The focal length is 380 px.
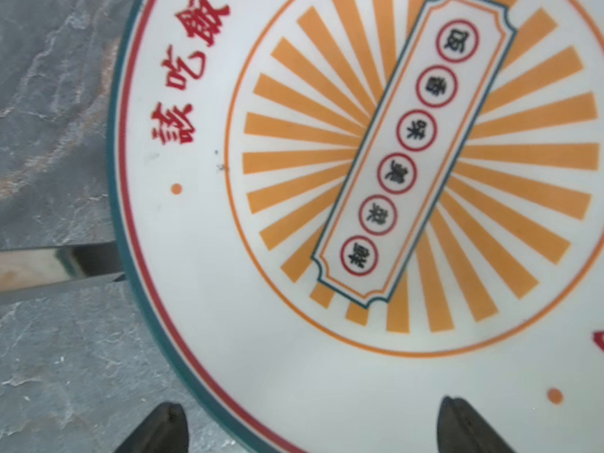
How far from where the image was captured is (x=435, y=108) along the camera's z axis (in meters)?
0.11

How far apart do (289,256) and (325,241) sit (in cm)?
1.3

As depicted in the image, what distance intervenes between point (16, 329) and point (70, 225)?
55 millimetres

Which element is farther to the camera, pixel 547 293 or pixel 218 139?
pixel 218 139

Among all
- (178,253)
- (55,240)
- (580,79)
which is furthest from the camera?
(55,240)

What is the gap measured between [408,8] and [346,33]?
0.067 ft

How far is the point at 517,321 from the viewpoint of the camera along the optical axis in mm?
106

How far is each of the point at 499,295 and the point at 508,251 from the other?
0.040ft

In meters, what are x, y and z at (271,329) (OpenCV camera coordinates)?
(-0.010, 0.031, 0.126)

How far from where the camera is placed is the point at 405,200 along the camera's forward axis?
0.12 m

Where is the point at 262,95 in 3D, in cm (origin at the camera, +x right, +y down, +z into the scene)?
(-1.4, -4.3, 12.9)

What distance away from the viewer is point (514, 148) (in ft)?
0.35

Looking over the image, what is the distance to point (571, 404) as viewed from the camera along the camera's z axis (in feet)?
0.32

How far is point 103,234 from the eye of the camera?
16.2 cm

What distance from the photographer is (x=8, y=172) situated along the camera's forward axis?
6.91 inches

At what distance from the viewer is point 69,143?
6.49 inches

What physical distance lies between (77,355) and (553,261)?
18.5 cm

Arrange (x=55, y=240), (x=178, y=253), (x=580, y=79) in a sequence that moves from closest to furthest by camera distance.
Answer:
1. (x=580, y=79)
2. (x=178, y=253)
3. (x=55, y=240)

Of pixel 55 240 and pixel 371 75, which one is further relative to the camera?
pixel 55 240

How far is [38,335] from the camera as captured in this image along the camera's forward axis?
0.574 feet

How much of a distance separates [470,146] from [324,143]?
1.79 inches

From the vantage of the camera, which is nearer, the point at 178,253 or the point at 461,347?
the point at 461,347

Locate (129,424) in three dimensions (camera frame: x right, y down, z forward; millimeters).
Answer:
(-71, 77, 162)
